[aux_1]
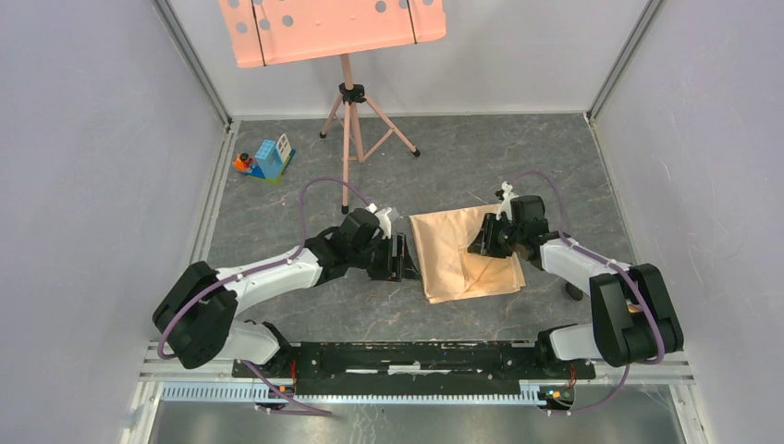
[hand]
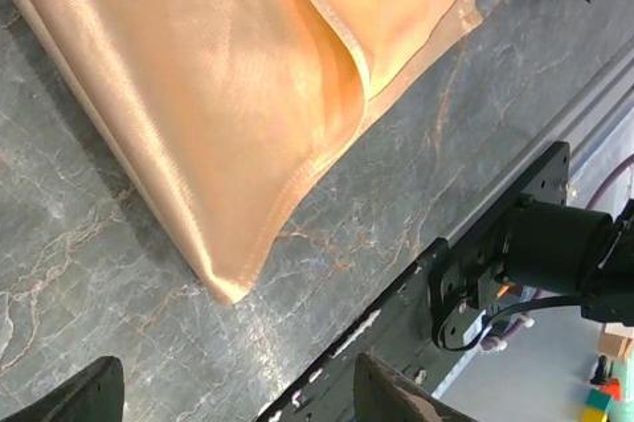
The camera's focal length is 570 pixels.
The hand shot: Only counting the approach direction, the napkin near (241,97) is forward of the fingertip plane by 119 millimeters.
